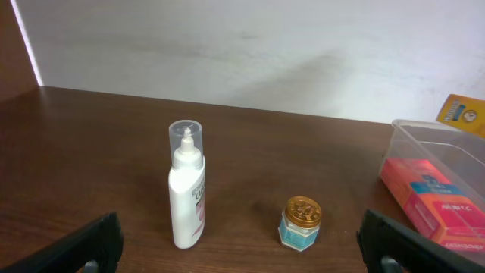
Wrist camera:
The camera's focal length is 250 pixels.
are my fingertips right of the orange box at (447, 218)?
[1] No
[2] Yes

[1] No

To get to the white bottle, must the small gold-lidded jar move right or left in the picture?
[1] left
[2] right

[1] left

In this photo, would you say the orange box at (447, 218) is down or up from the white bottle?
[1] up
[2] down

[2] down

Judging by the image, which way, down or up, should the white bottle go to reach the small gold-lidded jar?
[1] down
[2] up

[1] down

